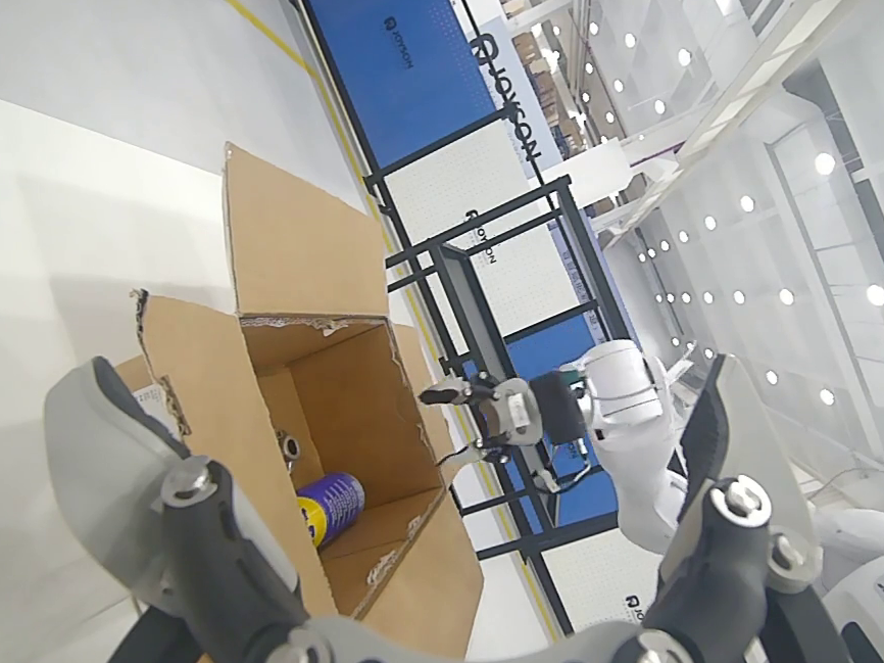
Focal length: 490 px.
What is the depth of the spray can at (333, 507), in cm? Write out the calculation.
Physical span ~ 6.2 cm
Endpoints: (319, 478), (344, 529)
Apparent span = sqrt((344 - 319)**2 + (529 - 478)**2) = 57 px
Distance = focal length * physical span / apparent span = 490 * 6.2 / 57 = 53.3 cm
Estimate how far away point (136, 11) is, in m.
1.66
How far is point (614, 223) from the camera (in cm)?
609.3
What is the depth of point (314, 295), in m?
0.44
